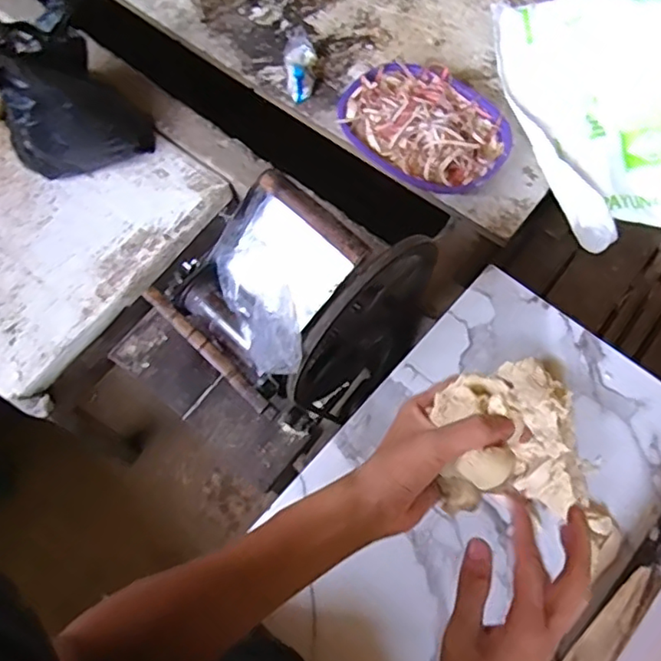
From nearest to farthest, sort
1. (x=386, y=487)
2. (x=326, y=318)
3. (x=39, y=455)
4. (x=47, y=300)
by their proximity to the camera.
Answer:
(x=386, y=487) < (x=326, y=318) < (x=47, y=300) < (x=39, y=455)

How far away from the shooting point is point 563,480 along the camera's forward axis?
0.64m

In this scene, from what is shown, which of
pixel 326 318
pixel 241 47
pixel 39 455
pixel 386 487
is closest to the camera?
pixel 386 487

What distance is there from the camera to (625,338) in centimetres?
113.1

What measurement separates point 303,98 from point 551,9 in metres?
0.46

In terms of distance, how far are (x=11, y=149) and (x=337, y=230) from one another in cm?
85.6

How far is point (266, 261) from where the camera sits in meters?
1.05

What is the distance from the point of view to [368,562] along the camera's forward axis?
65.7 cm

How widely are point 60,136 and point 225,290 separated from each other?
53.8cm

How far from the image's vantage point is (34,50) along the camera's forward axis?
1.00m

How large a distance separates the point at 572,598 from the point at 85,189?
1085 millimetres

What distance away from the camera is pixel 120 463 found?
5.087 feet

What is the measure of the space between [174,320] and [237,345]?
0.308 ft

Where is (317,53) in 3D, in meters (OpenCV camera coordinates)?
(-0.027, -0.551, 1.192)

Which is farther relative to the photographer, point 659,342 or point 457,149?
point 659,342

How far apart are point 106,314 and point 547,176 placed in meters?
0.80

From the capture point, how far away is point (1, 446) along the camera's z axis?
5.089 feet

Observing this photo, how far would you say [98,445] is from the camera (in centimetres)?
155.4

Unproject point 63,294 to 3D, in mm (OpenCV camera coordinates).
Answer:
(-477, -65, 1082)

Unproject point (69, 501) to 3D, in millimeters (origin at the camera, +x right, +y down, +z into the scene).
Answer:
(-658, 430, 1541)

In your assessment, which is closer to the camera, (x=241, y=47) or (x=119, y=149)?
(x=119, y=149)

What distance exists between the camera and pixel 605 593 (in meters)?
0.62
